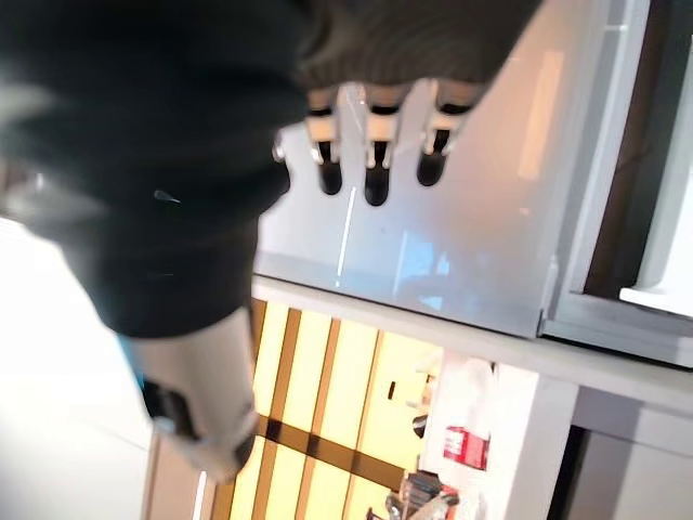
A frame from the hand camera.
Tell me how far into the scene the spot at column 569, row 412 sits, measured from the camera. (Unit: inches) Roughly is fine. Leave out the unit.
15
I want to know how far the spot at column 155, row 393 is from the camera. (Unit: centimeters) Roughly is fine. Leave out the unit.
8
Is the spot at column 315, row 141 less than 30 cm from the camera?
yep
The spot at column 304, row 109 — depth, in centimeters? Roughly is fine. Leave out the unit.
7
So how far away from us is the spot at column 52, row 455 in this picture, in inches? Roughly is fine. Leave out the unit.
38
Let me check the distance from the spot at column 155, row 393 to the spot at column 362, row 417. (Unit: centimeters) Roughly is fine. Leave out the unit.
121
